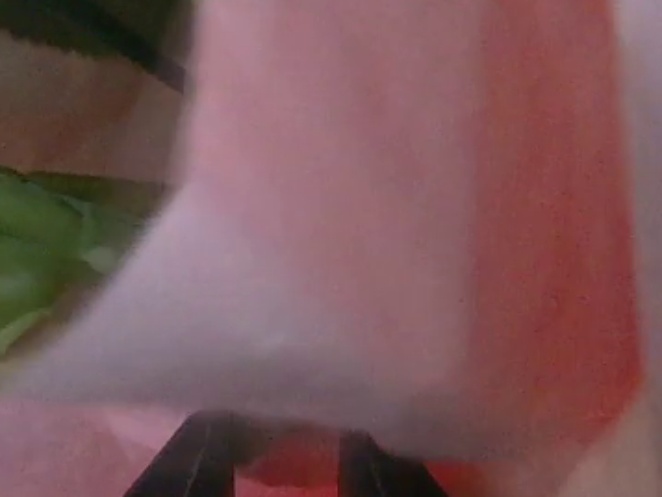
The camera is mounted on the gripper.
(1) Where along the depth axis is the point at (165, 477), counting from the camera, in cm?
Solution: roughly 7.2 cm
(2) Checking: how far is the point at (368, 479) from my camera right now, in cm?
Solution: roughly 7.4 cm
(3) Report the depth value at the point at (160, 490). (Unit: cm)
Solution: roughly 7.0 cm
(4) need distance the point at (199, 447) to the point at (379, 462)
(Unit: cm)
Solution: roughly 1.9 cm
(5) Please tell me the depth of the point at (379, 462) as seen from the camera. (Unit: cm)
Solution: roughly 7.7 cm
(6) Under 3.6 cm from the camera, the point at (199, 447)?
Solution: no
